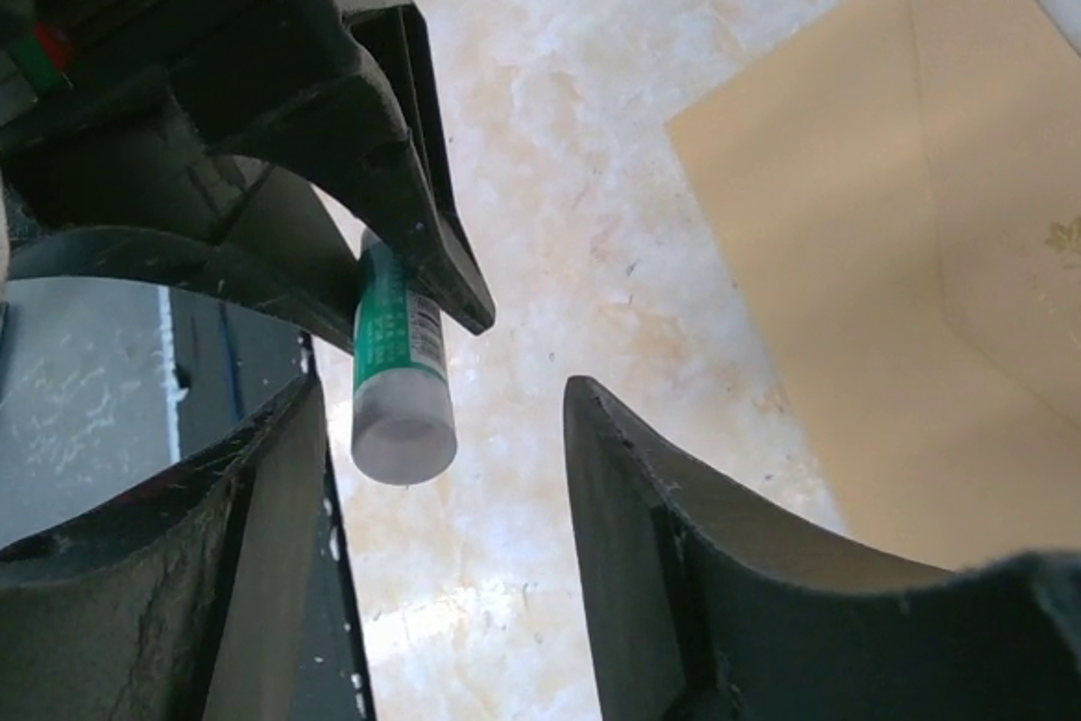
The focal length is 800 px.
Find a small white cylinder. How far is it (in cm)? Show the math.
Position in the image: (403, 411)
Endpoints: (355, 358), (444, 358)
Span in the image = 444 - 355 = 89 px
True span ≈ 1.7 cm
Distance = focal length · true span / span in the image = 800 · 1.7 / 89 = 15.3 cm
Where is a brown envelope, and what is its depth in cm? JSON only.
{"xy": [991, 272], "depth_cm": 21.6}
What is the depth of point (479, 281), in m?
0.19
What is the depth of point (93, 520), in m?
0.08
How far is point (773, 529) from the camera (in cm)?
7.9
